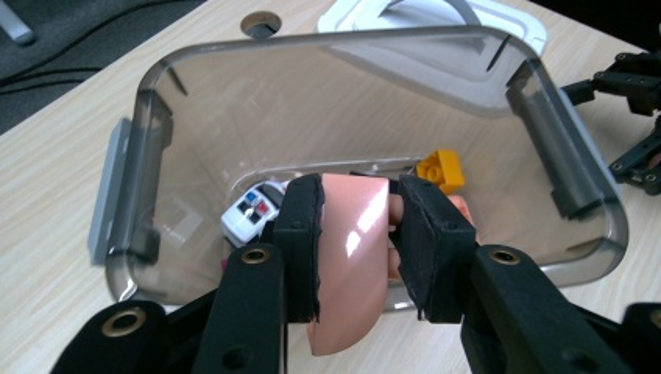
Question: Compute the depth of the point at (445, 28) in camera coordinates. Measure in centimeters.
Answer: The camera is 21.7 cm from the point at (445, 28).

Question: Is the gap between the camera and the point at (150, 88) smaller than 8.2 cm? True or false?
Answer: false

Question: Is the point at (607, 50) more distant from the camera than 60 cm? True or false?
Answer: false

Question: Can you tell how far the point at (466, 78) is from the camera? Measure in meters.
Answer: Around 0.245 m.

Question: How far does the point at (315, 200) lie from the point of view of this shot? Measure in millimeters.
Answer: Close to 93 mm.

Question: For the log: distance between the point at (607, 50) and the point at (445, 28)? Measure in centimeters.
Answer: Looks like 30.8 cm.

